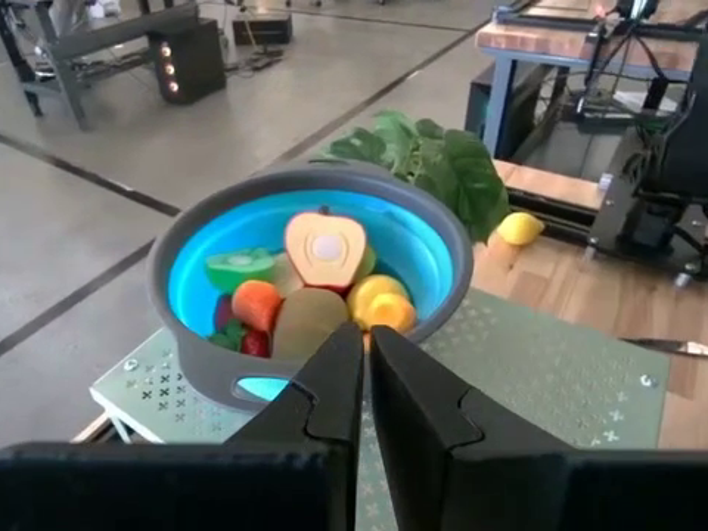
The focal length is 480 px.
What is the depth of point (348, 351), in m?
0.090
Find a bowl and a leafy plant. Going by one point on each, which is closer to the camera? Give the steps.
Bowl: pixel (419, 238), depth ≈ 33.8 cm
Leafy plant: pixel (435, 157), depth ≈ 42.0 cm
Compare the depths: 33.8 < 42.0
Closer: bowl
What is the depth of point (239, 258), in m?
0.336
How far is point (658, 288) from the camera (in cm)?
57.8
